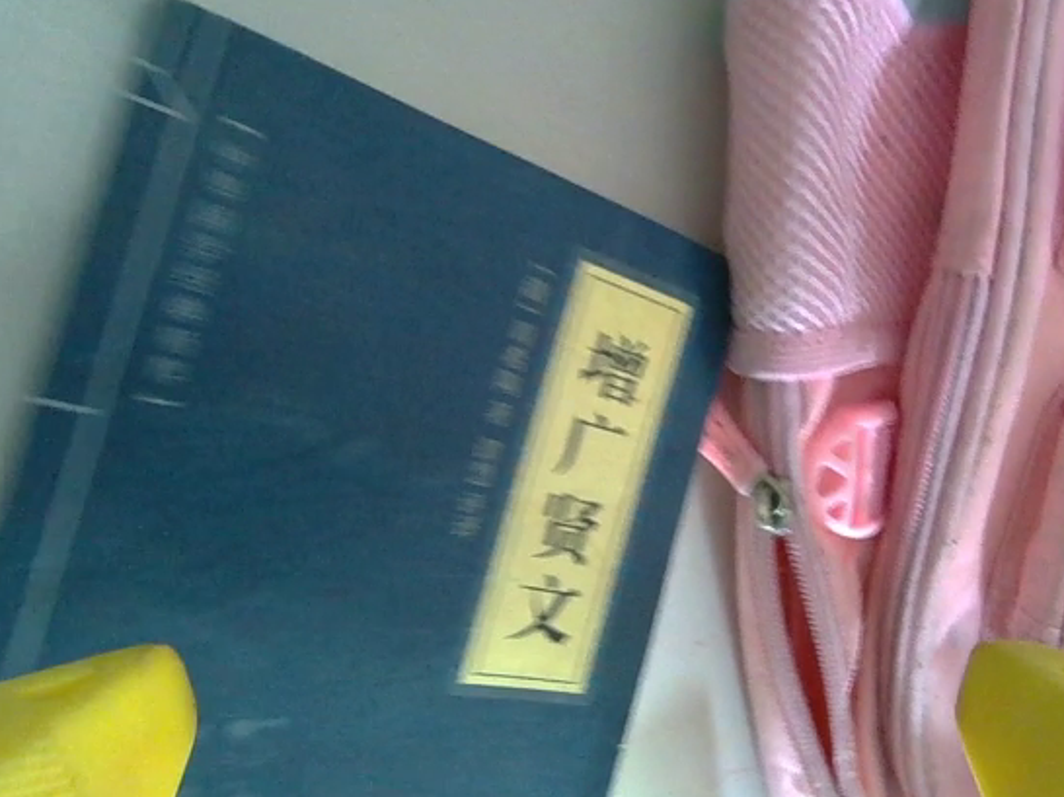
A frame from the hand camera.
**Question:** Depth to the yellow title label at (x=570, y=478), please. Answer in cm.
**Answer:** Approx. 16.5 centimeters

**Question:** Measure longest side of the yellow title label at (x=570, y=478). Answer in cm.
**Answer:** Approx. 9.1 centimeters

